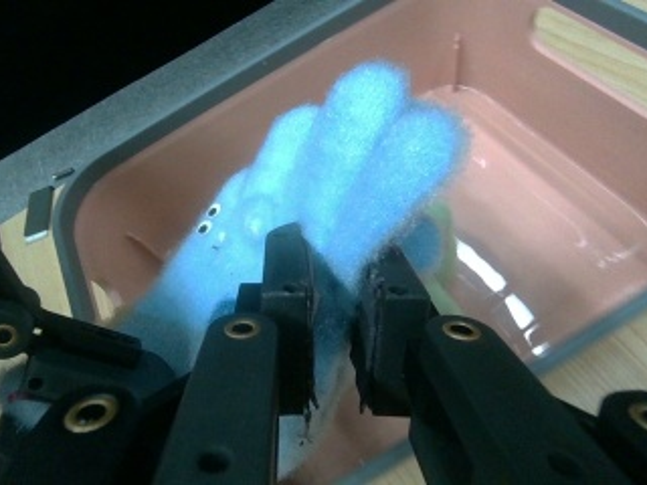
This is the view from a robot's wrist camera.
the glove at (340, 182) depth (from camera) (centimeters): 8.3
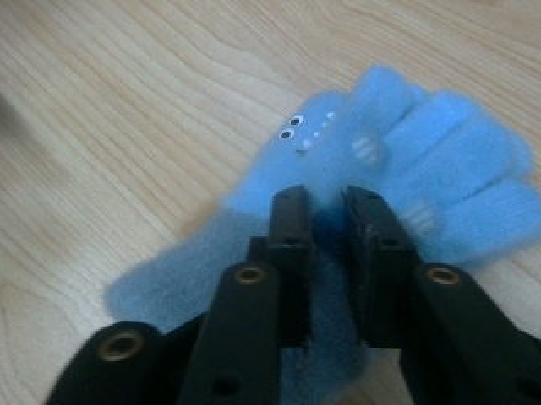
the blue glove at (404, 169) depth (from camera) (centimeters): 10.7
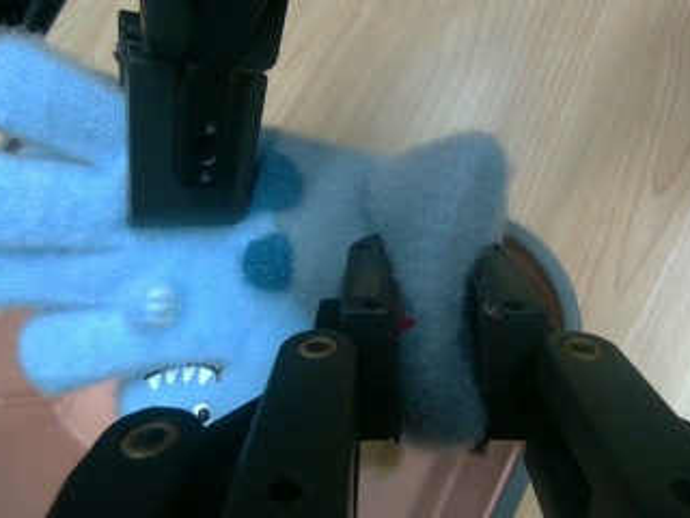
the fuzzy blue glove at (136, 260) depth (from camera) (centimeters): 11.0
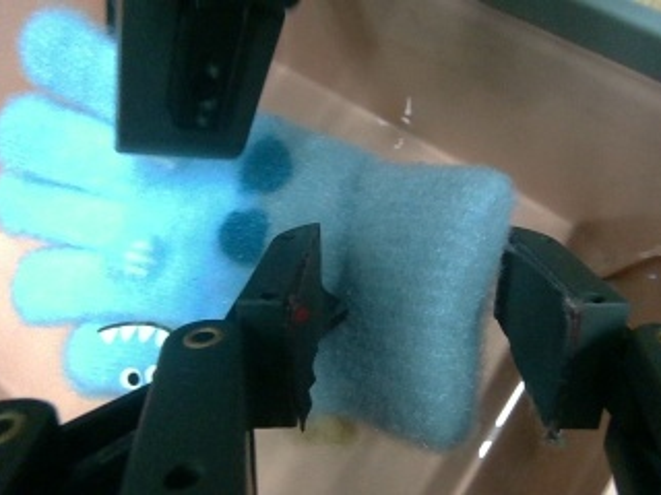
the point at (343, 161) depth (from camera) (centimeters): 10.8
